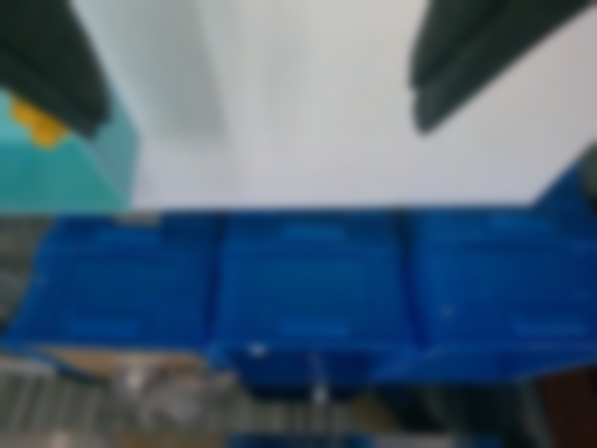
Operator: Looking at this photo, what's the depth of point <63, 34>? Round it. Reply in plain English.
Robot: From the viewpoint of this photo, point <63, 34> is 3 inches away.
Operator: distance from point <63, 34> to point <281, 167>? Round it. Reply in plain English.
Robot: The 3D distance between point <63, 34> and point <281, 167> comes to 17 inches.
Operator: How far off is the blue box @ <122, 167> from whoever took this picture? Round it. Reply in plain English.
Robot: Seen from the camera, the blue box @ <122, 167> lies at a depth of 16 inches.
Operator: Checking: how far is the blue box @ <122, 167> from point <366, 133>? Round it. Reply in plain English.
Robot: Between the blue box @ <122, 167> and point <366, 133>, the distance is 11 inches.
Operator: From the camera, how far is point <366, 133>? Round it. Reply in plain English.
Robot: The depth of point <366, 133> is 18 inches.
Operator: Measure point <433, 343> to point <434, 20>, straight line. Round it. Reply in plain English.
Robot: The estimated distance from point <434, 20> to point <433, 343> is 21 inches.
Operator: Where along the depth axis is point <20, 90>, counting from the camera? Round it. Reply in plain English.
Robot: Point <20, 90> sits 3 inches from the camera.
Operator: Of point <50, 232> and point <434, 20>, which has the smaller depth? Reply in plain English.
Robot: Comparing point <50, 232> and point <434, 20>, the smaller distance from the camera belongs to point <434, 20>.
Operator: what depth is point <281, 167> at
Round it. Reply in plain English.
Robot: Point <281, 167> is at a depth of 21 inches.
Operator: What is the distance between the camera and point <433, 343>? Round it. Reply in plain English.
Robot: The camera's distance to point <433, 343> comes out to 21 inches.
